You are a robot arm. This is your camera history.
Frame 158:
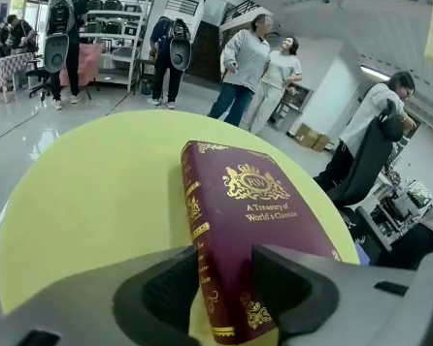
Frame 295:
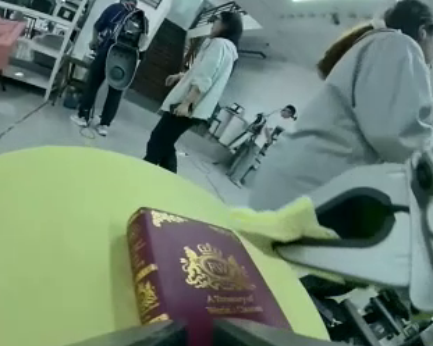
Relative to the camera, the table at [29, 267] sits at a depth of 0.12 m.
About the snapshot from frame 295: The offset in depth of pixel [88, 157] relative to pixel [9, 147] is -0.84 m.
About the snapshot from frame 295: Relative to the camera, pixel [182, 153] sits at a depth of 3.44 m.
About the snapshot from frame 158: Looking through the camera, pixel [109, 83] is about 2.39 m away.
